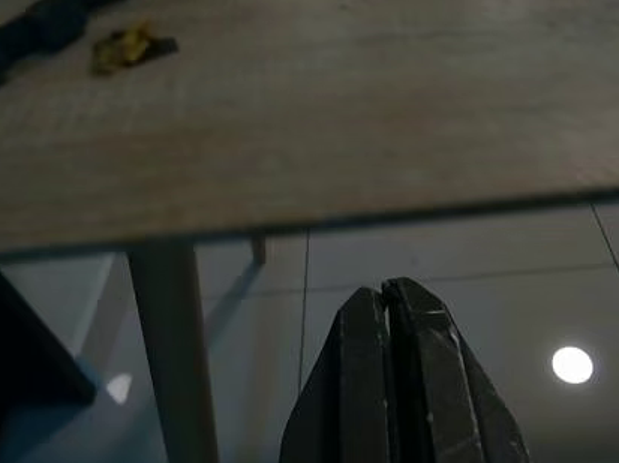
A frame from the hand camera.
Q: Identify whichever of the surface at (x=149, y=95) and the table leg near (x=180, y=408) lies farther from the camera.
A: The table leg near (x=180, y=408) sits farther back.
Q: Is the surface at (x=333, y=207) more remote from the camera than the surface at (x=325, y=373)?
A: yes
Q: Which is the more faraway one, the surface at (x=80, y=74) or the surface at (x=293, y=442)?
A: The surface at (x=80, y=74) is further.
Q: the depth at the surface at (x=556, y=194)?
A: Approximately 8.5 inches.
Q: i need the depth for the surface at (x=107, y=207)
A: About 10.5 inches.
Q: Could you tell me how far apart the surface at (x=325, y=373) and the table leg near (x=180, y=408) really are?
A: Estimated: 18.5 inches.
